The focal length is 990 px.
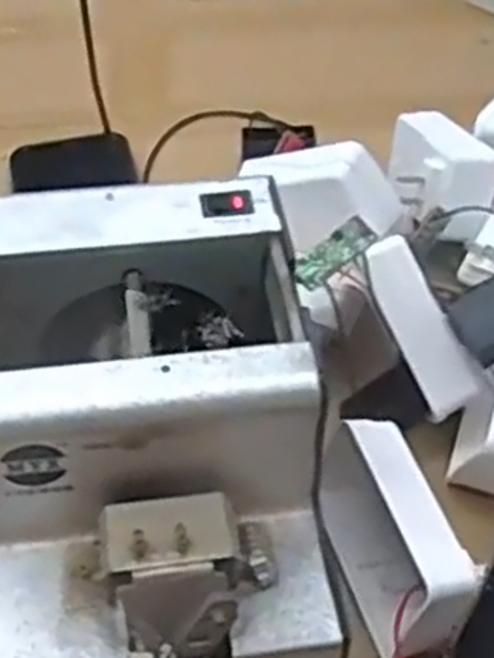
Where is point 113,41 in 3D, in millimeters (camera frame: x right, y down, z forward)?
(-106, -228, 764)

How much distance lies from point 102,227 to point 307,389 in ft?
0.364

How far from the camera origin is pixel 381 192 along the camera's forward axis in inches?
20.15

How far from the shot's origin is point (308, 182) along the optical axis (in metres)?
0.500

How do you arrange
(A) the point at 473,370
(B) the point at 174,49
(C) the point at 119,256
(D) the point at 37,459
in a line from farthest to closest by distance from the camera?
(B) the point at 174,49, (A) the point at 473,370, (C) the point at 119,256, (D) the point at 37,459

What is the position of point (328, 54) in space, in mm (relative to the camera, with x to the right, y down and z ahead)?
(64, -216, 760)

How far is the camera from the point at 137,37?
76.8cm

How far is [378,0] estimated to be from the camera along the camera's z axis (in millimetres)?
799

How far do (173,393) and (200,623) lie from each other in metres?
0.078

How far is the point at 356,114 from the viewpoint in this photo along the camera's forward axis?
2.364 ft

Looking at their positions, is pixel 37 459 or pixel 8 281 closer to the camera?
pixel 37 459

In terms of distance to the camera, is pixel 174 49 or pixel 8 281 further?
pixel 174 49

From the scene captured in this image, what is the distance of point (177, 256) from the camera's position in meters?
0.398

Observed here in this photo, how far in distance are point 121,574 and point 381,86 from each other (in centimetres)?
50.2

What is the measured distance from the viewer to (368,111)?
723 mm

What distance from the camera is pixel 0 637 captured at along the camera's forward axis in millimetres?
341

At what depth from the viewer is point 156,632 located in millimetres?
344

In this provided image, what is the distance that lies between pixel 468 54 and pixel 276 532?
503mm

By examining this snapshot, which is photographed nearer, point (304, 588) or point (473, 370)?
point (304, 588)

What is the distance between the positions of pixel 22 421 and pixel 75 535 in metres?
0.060

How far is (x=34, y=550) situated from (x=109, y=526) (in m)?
0.035

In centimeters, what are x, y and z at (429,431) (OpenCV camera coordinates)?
(9.1, 5.0, 49.8)

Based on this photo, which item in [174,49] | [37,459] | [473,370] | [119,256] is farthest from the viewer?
[174,49]
